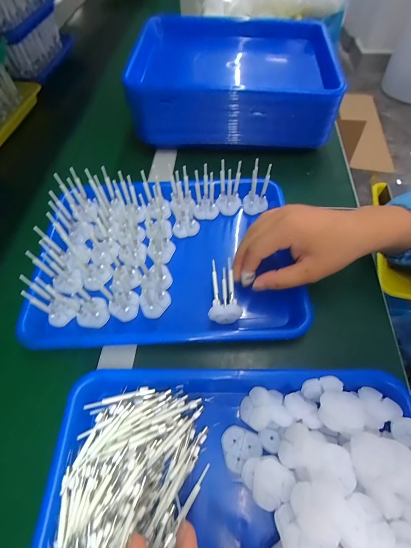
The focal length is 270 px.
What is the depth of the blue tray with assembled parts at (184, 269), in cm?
35.6
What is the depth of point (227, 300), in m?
0.311
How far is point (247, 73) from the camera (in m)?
0.440
